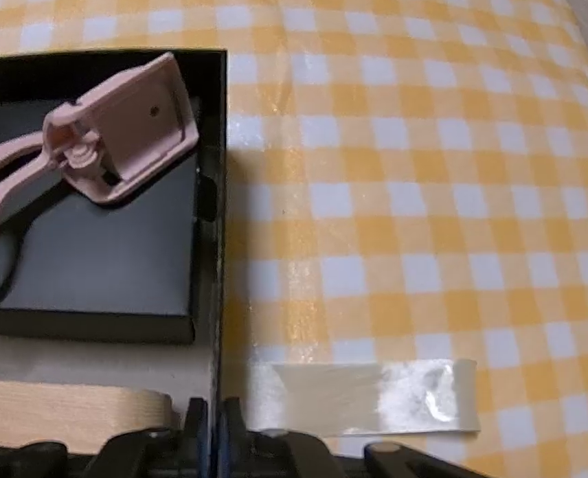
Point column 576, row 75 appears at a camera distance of 31.9 cm.
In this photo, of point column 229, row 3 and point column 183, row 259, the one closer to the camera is point column 183, row 259.
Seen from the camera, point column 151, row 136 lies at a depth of 18.5 cm.
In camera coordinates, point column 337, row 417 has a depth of 20.7 cm.
